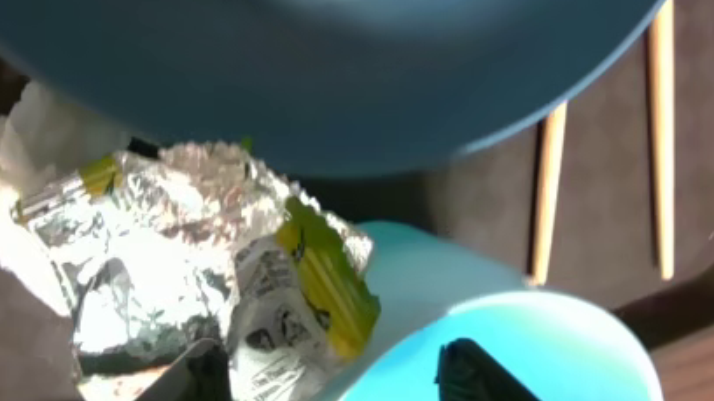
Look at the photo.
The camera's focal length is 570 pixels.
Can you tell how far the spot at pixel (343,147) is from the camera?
Depth: 0.129m.

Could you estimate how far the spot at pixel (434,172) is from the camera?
Roughly 0.185m from the viewpoint.

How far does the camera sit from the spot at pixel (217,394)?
I'd say 0.091m.

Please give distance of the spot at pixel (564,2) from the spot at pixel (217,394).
Straight line: 0.123m.

